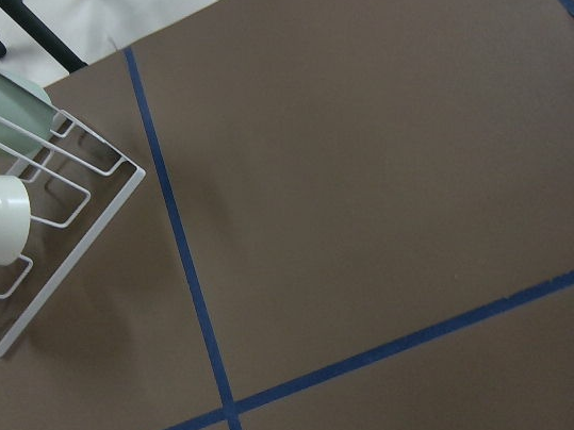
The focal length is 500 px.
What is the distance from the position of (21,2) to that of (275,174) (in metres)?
0.403

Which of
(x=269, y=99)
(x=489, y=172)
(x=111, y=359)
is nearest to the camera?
(x=489, y=172)

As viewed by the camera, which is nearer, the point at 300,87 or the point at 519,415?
the point at 519,415

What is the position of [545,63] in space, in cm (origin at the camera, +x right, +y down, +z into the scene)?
(22.0, -12.9, 41.7)

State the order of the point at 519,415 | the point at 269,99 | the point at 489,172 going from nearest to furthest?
1. the point at 519,415
2. the point at 489,172
3. the point at 269,99

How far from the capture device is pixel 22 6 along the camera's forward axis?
588mm

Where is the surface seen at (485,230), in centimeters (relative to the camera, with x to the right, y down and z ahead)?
(15.7, 1.2, 39.3)

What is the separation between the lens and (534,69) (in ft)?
1.372

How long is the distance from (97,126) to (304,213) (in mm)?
247

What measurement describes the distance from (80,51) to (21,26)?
0.101 meters

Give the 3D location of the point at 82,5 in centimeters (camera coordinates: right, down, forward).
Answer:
(-30.0, -30.8, 71.8)

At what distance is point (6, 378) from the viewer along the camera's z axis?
18.20 inches

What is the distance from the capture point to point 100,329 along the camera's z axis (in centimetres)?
45.2

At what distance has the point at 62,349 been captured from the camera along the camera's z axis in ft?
1.497

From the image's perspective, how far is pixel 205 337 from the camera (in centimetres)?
42.6

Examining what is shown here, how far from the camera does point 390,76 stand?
45.0 centimetres

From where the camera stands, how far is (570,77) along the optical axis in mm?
409

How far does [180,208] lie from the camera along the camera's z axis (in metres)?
0.466

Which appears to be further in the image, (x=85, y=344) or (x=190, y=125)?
(x=190, y=125)

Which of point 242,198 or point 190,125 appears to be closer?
point 242,198

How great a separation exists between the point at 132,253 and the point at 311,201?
17.6cm

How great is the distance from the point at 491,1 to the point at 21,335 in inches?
21.08

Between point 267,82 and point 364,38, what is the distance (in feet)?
0.331
